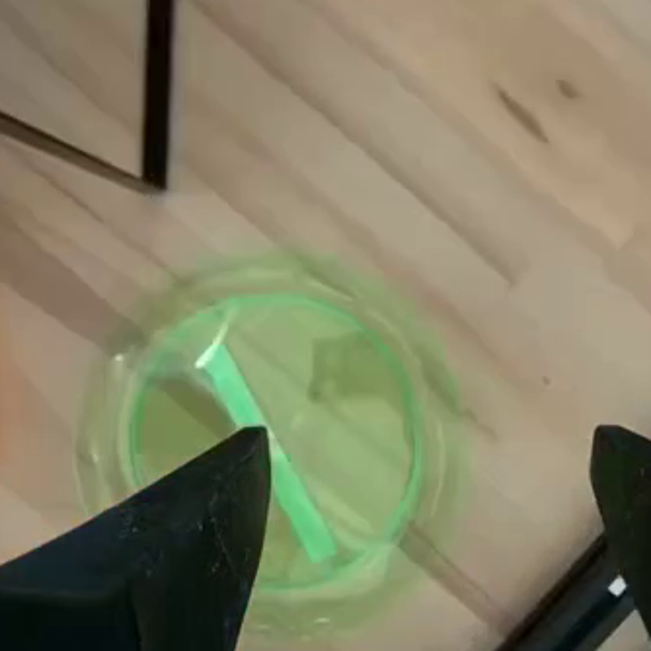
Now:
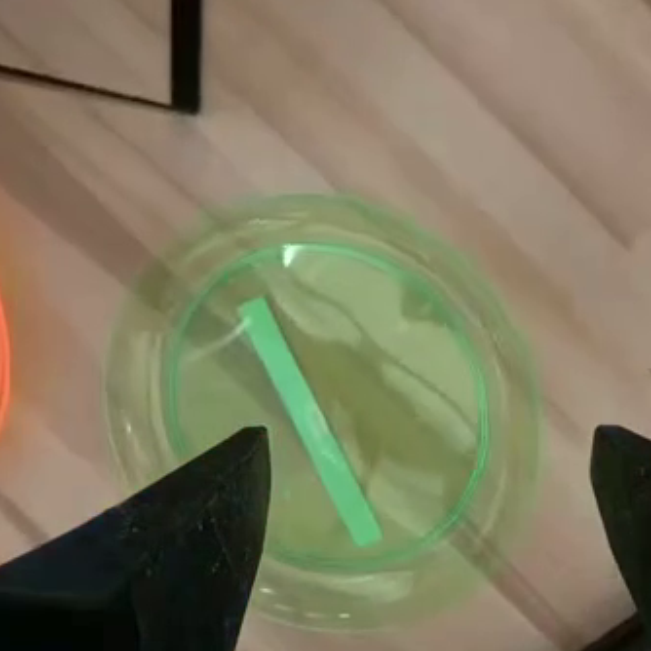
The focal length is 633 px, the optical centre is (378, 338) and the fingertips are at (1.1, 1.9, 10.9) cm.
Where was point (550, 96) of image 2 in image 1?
[447, 175]
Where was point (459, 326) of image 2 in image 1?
[389, 354]
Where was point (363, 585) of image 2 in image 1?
[316, 598]
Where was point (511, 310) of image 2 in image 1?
[430, 337]
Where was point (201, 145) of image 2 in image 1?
[167, 217]
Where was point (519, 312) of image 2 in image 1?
[436, 338]
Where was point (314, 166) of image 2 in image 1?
[263, 231]
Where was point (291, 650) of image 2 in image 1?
out of view
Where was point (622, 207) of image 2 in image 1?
[506, 253]
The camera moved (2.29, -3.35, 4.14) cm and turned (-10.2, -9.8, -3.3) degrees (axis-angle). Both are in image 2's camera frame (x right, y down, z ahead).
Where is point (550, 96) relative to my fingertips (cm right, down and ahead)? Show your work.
In image 1: (447, 175)
Lens distortion: small
Corrected for the turn = (447, 175) rotated by (10.2, 9.8, 3.3) degrees = (582, 47)
Parallax in y = 47 - 96 = -49 px
Pixels from centre = 47 - 338 = -291 px
Depth = (focal length * move down - pixels from centre * move ahead) / parallax = (633 * (-3.35) - (-291) * 4.14) / (-49) = (-2120.55 - (-1204.74)) / (-49) = -915.81 / (-49) = 18.7 cm
Right of the camera = (x - centre x) * depth / focal length = (550 - 378) * 18.7 / 633 = 5.1 cm
Down from the camera = (y - centre y) * depth / focal length = (96 - 338) * 18.7 / 633 = -7.1 cm
From the fingertips = (right, down, depth) - fingertips = (5.1, -7.1, 18.7) - (1.1, 1.9, 10.9) = (4.0, -9.0, 7.8) cm
If I closed now, would that point be between the fingertips? no
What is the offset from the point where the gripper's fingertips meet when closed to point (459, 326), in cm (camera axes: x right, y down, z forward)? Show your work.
In image 1: (389, 354)
Lens distortion: small
Corrected for the turn = (389, 354) rotated by (10.2, 9.8, 3.3) degrees = (502, 243)
Parallax in y = 243 - 326 = -83 px
Pixels from centre = 243 - 338 = -95 px
Depth = (focal length * move down - pixels from centre * move ahead) / parallax = (633 * (-3.35) - (-95) * 4.14) / (-83) = (-2120.55 - (-393.3)) / (-83) = -1727.25 / (-83) = 20.8 cm
Right of the camera = (x - centre x) * depth / focal length = (459 - 378) * 20.8 / 633 = 2.7 cm
Down from the camera = (y - centre y) * depth / focal length = (326 - 338) * 20.8 / 633 = -0.4 cm
From the fingertips = (right, down, depth) - fingertips = (2.7, -0.4, 20.8) - (1.1, 1.9, 10.9) = (1.6, -2.3, 9.9) cm
If I closed now, would that point be between the fingertips? no
